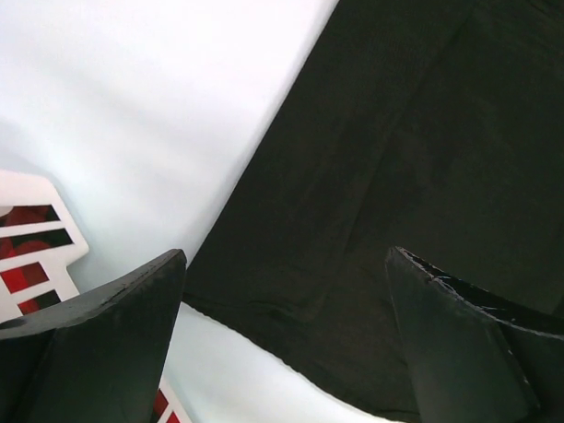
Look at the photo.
depth from camera for pixel column 94, row 31
A rough figure will do. Write numbers in words. two hundred ninety millimetres
please estimate depth for pixel column 111, row 370
A rough figure will do. Write numbers in words. ninety millimetres
Work out how far pixel column 142, row 5 is from pixel column 193, row 25. A rough figure will do. Write numbers in words. forty-five millimetres
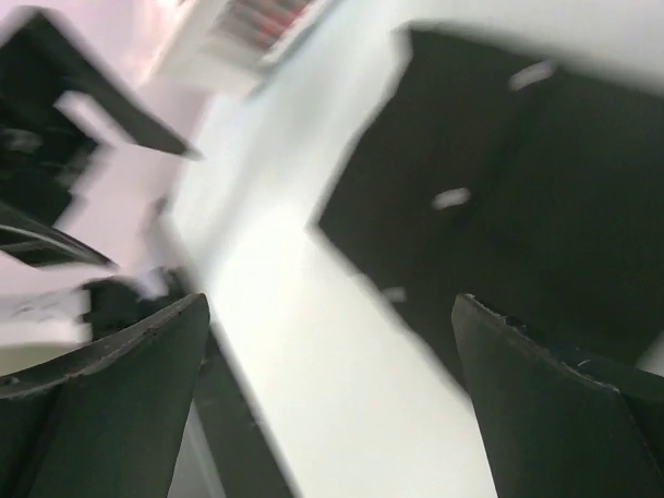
depth from camera for pixel column 512, row 278
A rough figure will do. Write numbers in words. two hundred eighty-four millimetres
please estimate depth for pixel column 166, row 132
A rough figure will do. Write numbers in words. two hundred ninety-seven millimetres
Work out how far pixel column 166, row 132 is from pixel column 117, row 128. A rough figure will do. Write numbers in words. forty-nine millimetres
